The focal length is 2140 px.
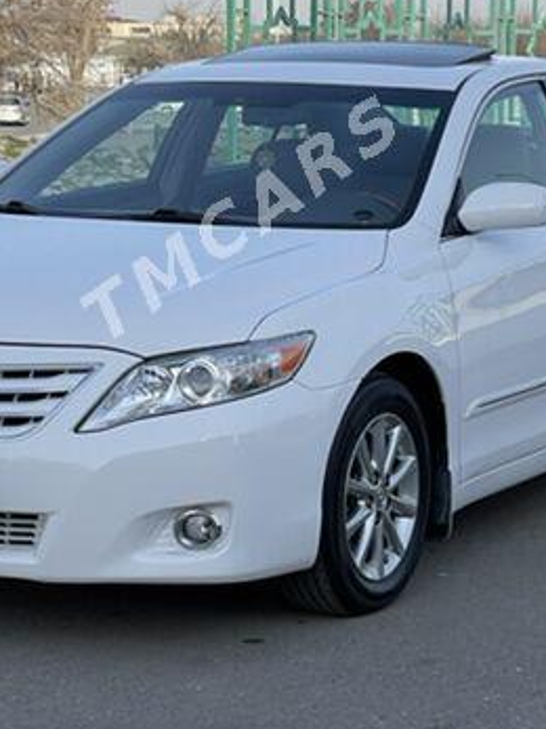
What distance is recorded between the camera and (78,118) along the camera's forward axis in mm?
7276

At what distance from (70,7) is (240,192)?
2951cm

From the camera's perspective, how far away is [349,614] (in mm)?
5929

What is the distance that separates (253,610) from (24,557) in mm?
828

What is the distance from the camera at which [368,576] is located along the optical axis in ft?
19.5

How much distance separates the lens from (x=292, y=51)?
7470 millimetres

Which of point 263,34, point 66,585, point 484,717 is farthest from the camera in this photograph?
point 263,34

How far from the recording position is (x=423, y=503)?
6.20 m

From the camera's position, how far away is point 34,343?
18.0 feet

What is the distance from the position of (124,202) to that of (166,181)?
15 cm

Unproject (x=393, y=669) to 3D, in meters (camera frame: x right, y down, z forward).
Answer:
(0.31, 0.78, 5.49)

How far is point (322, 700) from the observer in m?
5.21

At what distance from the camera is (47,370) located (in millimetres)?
5451

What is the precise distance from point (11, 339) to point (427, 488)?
1.39m

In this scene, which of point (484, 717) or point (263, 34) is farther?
point (263, 34)

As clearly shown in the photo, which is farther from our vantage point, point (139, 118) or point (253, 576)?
point (139, 118)

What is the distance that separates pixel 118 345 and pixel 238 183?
4.29ft

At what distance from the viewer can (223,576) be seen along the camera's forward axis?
18.0 ft

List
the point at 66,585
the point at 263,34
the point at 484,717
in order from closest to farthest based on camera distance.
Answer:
the point at 484,717
the point at 66,585
the point at 263,34

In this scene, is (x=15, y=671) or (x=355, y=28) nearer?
(x=15, y=671)

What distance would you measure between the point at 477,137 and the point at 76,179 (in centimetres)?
131

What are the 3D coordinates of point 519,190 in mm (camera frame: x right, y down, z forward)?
(736, -520, 6373)

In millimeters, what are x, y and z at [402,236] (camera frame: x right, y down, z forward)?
(376, -373, 6230)
